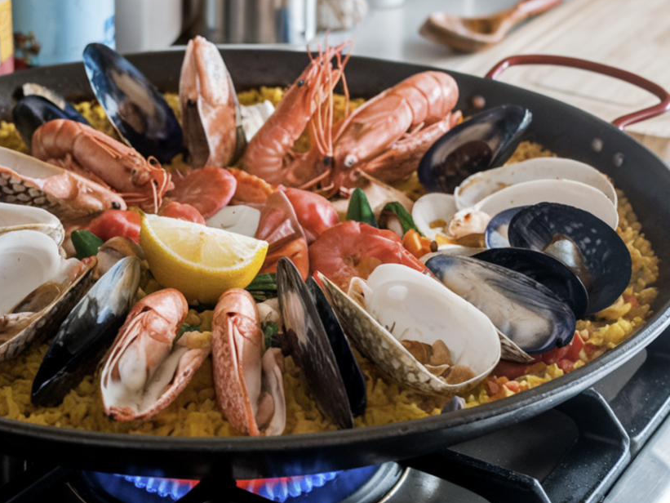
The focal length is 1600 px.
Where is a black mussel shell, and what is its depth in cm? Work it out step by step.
Pixel: (311, 345)
Endpoints: (279, 260), (343, 427)
Size in the image = √((343 − 279)² + (427 − 260)²) = 179 px
Real size ≈ 8.8 cm
Depth = focal length × real size / size in the image = 1600 × 8.8 / 179 = 78.7 cm
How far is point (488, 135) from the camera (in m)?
0.989
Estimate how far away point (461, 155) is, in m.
0.996
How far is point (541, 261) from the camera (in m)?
0.851
